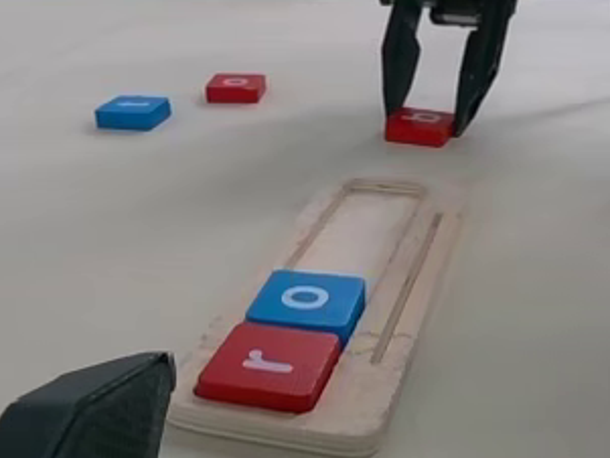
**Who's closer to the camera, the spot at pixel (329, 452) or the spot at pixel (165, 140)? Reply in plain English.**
The nearer one is the spot at pixel (329, 452).

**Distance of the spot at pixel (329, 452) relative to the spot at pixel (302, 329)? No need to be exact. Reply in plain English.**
Roughly 4 centimeters in a straight line.

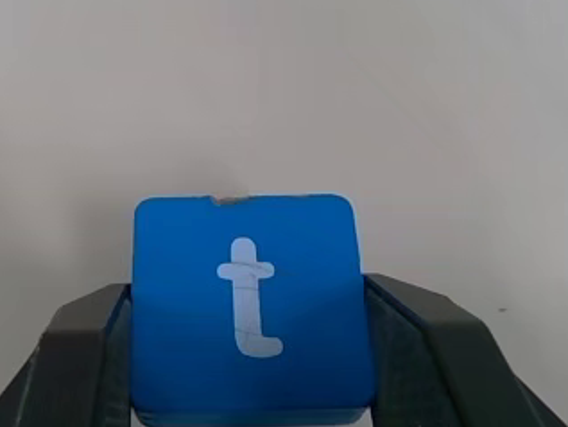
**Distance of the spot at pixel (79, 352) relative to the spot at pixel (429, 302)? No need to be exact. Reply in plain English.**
Roughly 4 centimeters in a straight line.

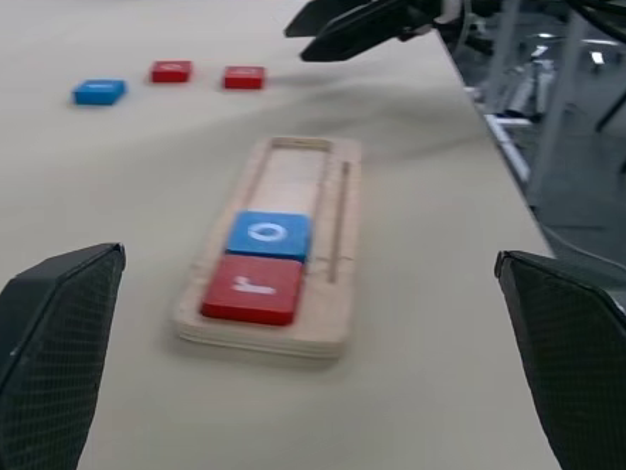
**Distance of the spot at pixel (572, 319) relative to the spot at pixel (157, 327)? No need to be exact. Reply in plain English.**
Roughly 14 centimeters in a straight line.

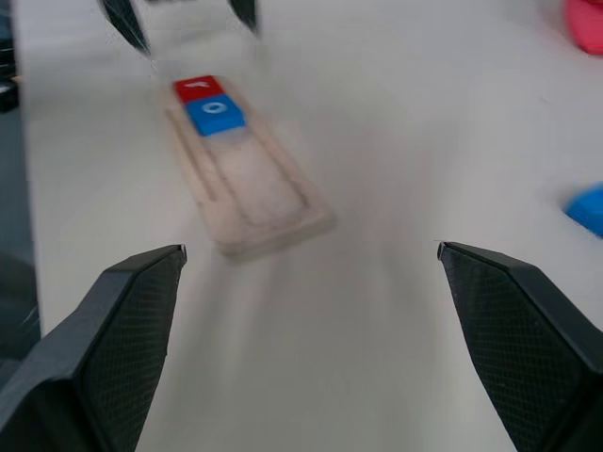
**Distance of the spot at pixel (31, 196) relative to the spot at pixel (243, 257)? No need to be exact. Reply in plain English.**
Roughly 13 centimeters in a straight line.

